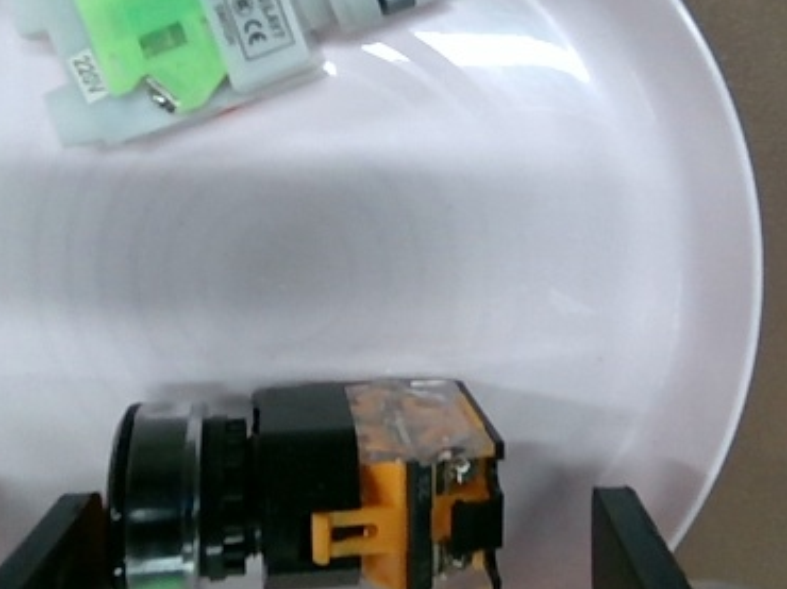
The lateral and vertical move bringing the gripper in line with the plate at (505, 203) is 3cm to the right and 6cm up.
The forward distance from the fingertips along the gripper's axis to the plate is 1cm.
